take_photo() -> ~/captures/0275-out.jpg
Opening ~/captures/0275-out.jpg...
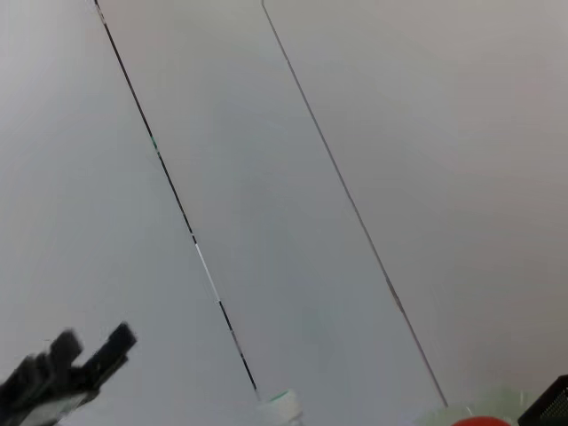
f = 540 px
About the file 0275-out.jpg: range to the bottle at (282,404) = 0.405 m
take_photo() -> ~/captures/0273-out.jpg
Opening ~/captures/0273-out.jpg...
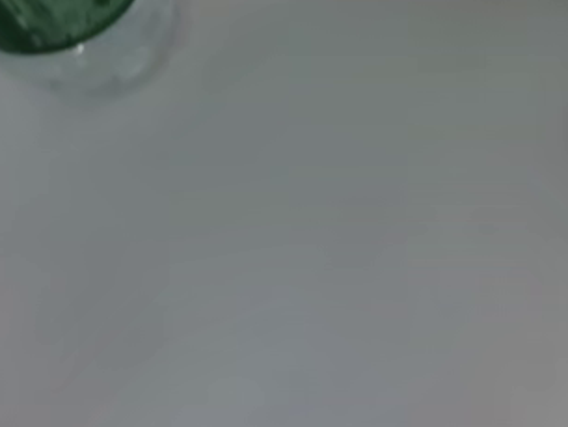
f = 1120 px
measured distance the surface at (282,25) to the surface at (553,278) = 0.114 m
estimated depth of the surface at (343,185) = 0.312 m
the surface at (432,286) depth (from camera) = 0.293 m
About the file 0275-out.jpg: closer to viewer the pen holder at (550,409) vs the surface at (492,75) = The pen holder at (550,409)
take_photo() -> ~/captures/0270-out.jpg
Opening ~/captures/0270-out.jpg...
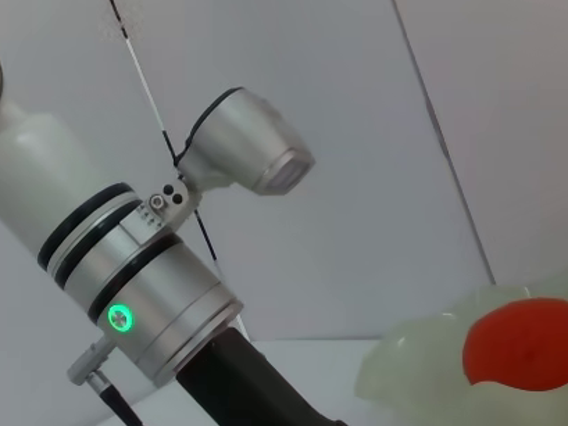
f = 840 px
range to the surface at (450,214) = 0.718 m
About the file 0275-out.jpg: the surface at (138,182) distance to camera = 1.000 m
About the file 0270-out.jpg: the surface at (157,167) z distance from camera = 1.029 m
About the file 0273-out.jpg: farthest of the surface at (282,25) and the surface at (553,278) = The surface at (282,25)
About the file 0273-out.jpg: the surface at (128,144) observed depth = 0.334 m
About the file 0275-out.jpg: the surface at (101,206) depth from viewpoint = 0.969 m
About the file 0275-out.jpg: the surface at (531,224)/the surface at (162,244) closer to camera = The surface at (531,224)
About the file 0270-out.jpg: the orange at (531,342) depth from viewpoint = 0.539 m
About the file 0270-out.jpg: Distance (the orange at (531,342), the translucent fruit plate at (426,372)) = 0.093 m
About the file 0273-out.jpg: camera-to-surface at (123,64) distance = 0.333 m
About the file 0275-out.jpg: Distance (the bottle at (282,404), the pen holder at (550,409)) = 0.187 m
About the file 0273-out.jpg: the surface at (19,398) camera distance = 0.308 m
